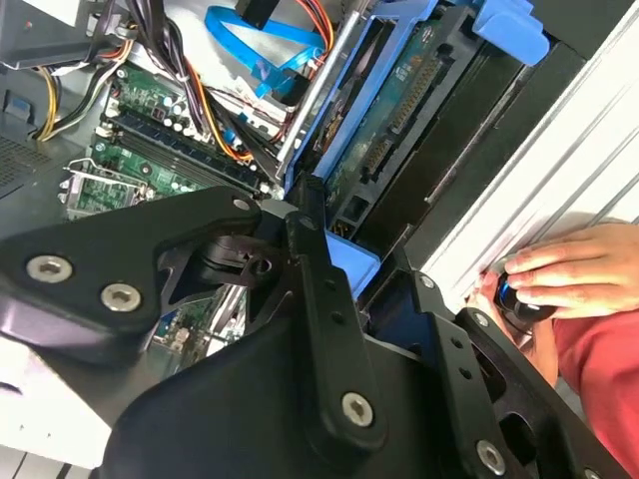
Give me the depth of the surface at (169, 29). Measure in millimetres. That's 259 mm.
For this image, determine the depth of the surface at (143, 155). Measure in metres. 0.360 m.
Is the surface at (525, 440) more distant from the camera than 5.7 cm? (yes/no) Yes
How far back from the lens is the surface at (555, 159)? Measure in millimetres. The surface at (555, 159) sits about 386 mm away.
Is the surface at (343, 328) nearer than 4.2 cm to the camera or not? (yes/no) No
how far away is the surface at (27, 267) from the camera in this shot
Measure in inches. Maybe 2.4 in.
